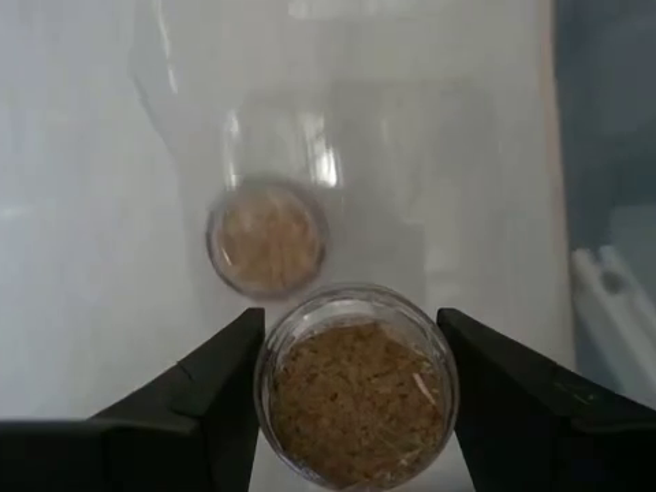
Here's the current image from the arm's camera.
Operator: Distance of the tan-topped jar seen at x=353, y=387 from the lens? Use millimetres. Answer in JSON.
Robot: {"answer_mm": 76}
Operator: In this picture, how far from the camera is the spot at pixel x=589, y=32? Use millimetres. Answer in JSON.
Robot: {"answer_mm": 192}
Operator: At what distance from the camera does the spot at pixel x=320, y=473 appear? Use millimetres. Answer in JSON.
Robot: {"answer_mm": 75}
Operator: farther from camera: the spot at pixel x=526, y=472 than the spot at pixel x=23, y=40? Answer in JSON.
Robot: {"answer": false}
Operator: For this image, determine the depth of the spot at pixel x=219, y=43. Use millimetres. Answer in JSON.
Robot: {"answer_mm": 182}
